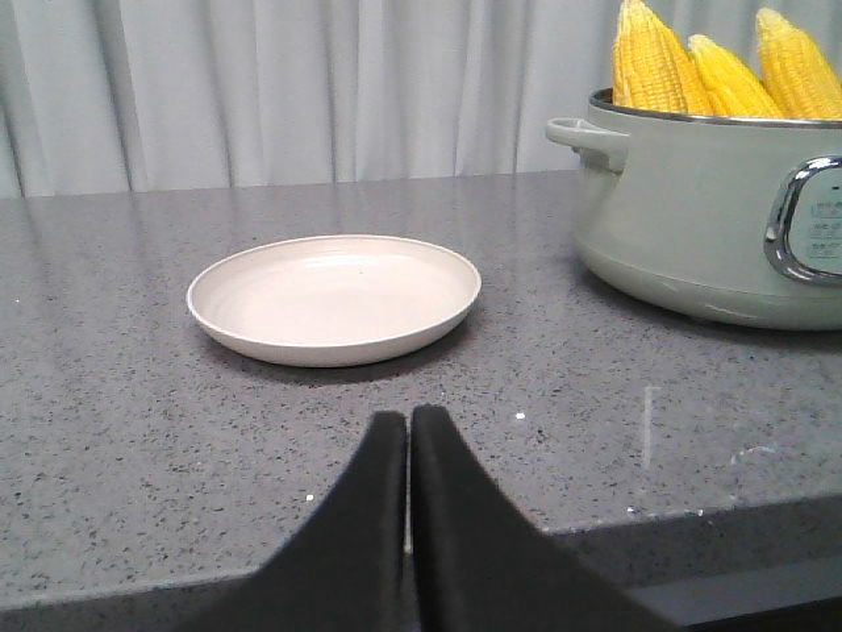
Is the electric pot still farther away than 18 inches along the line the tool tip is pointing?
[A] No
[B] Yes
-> [A]
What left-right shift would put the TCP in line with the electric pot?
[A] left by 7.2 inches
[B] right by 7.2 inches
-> [B]
